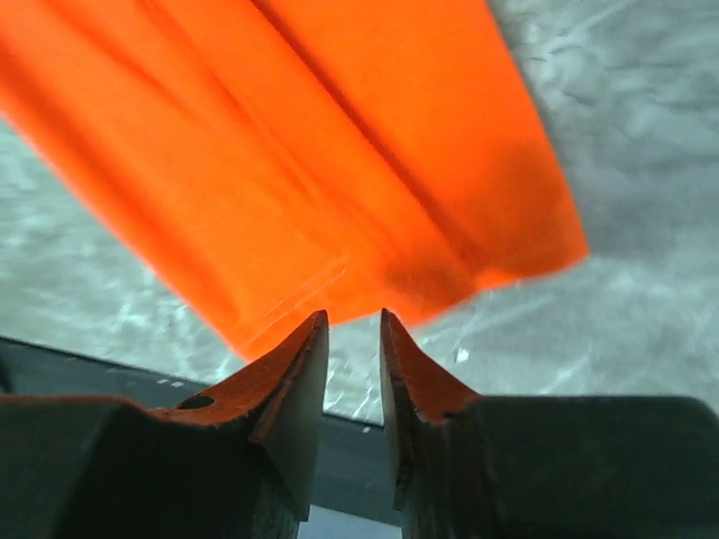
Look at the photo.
In this photo, of the point at (41, 378) and the point at (254, 42), the one closer to the camera is the point at (254, 42).
distance from the point at (492, 309) to the point at (293, 280) is roughly 9.2 cm
The vector from the point at (434, 164) to the point at (41, 378) has a length of 34.9 cm.
The distance of the point at (531, 198) from the point at (254, 42) is about 11.0 cm.
